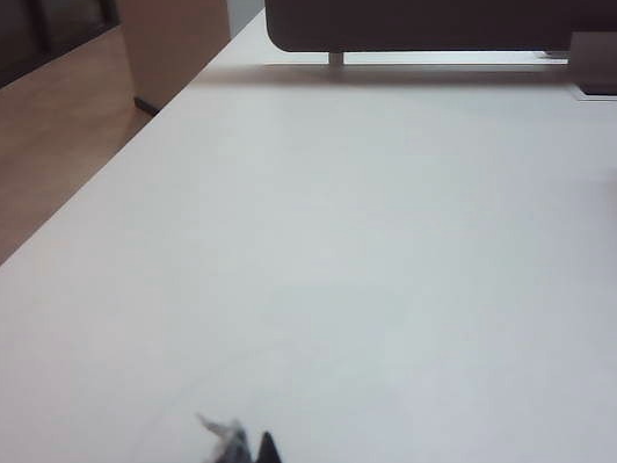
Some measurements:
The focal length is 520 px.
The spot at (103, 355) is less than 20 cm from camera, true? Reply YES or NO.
NO

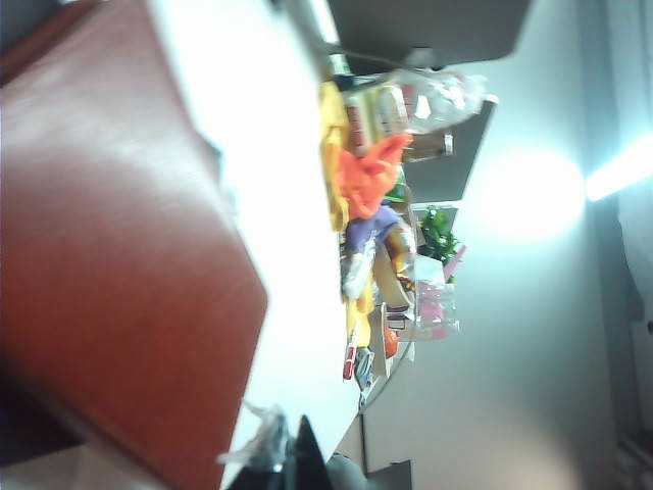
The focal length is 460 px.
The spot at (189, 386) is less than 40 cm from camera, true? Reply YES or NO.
YES

